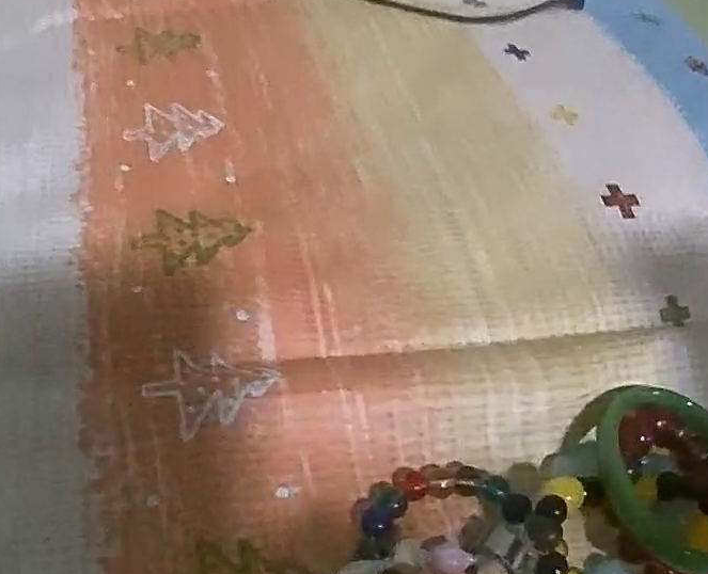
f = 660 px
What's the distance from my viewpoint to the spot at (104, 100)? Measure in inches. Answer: Roughly 11.1 inches
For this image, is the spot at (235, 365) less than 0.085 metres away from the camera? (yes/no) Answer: No
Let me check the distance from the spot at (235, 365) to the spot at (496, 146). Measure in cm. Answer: Roughly 16.3 centimetres
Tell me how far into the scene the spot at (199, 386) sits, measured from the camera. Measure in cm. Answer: Roughly 20.3 centimetres
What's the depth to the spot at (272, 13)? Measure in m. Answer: Roughly 0.338 metres
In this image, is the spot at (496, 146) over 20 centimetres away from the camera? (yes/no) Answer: Yes
